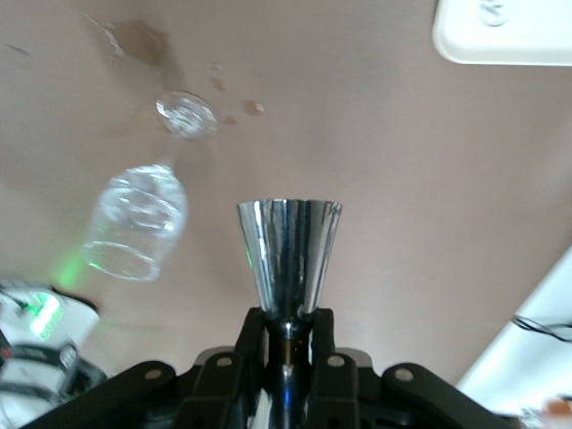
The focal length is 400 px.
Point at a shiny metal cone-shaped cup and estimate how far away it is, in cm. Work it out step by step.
Location: (289, 233)
Endpoints: (289, 199), (289, 338)
Size in pixels = 338 − 199 = 139 px
True size ≈ 4.8 cm
Depth = focal length × true size / size in pixels = 400 × 4.8 / 139 = 13.8 cm
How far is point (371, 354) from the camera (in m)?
1.01
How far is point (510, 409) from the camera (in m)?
1.30
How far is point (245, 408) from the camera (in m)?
0.12
